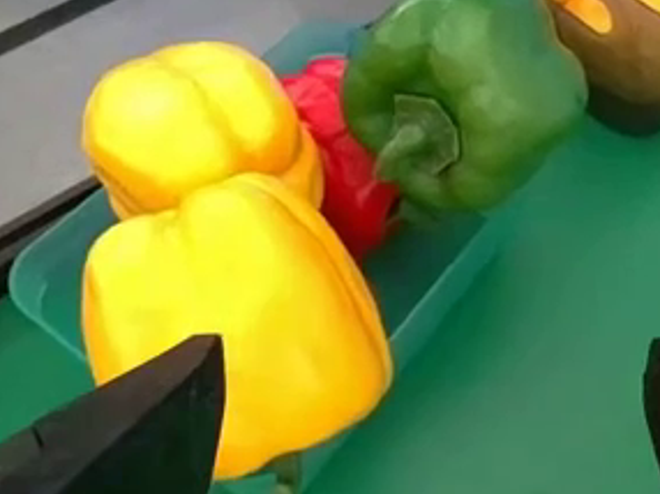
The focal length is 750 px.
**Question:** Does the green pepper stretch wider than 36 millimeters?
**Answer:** Yes.

